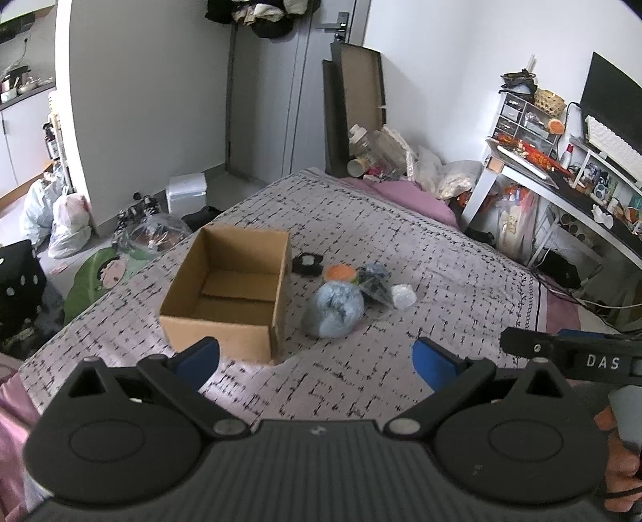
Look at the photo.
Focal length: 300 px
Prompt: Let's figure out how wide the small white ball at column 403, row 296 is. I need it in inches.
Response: 1.8 in

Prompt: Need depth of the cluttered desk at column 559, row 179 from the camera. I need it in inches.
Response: 26.0 in

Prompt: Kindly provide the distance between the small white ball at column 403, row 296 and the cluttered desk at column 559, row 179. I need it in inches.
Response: 27.3 in

